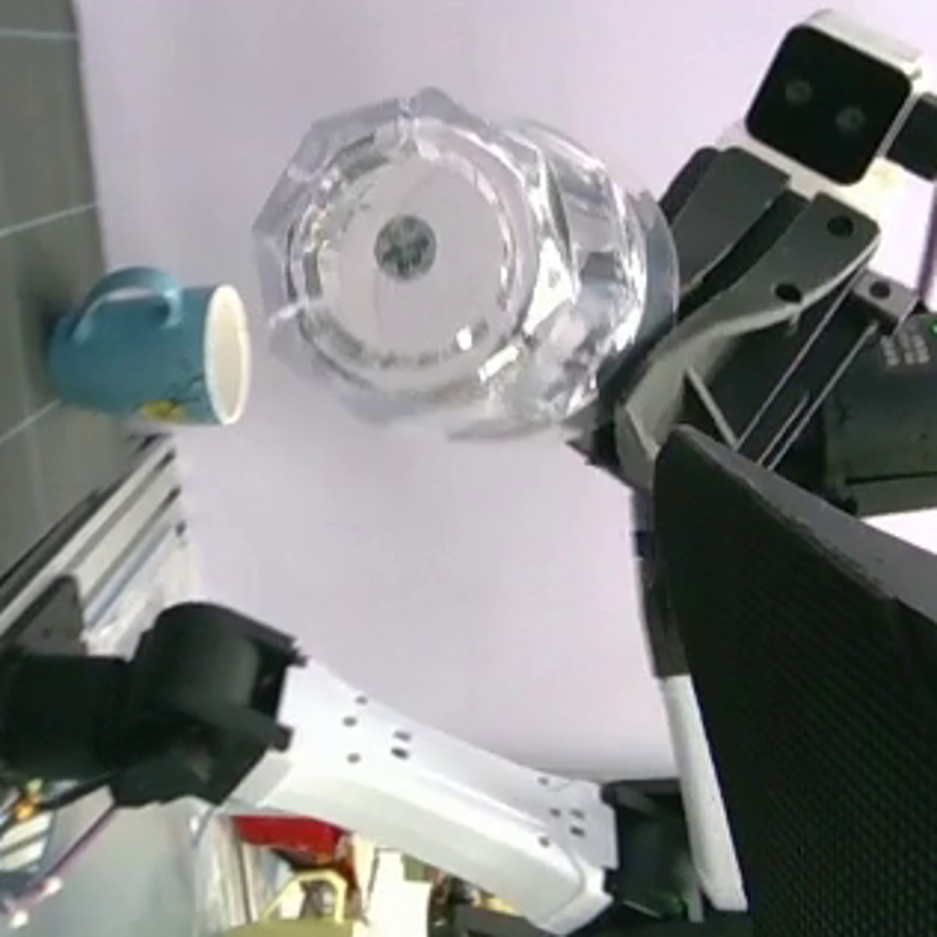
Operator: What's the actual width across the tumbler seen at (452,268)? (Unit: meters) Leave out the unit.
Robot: 0.083
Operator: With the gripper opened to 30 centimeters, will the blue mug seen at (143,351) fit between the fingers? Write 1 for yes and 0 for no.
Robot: 1
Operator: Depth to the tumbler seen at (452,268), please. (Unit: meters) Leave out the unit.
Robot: 0.224
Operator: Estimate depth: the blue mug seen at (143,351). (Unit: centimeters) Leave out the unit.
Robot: 66.5
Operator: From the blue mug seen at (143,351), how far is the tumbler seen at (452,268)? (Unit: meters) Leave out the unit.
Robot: 0.462
